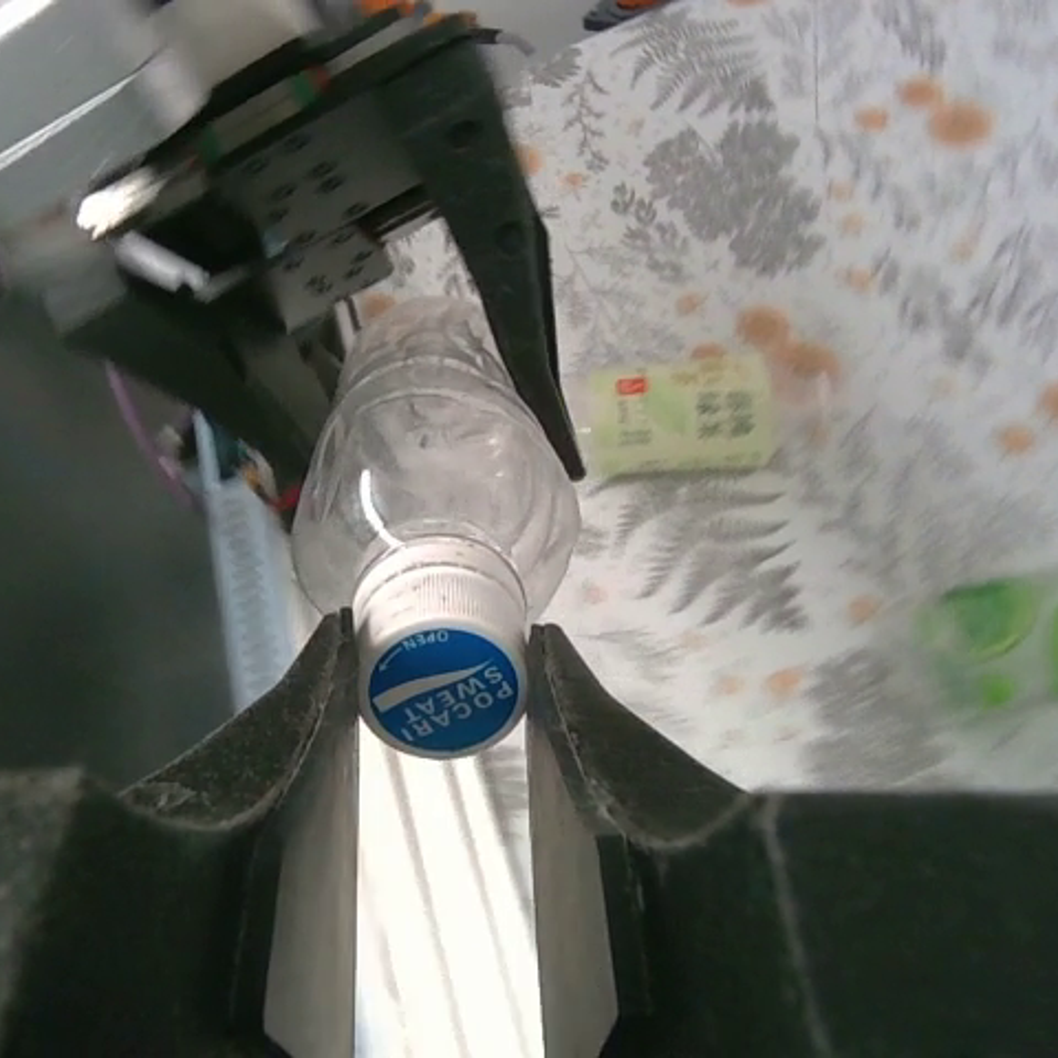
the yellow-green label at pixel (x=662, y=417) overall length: 3.9 in
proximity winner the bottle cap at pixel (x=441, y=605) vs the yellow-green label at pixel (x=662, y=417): the bottle cap
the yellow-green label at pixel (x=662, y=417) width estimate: 2.3 in
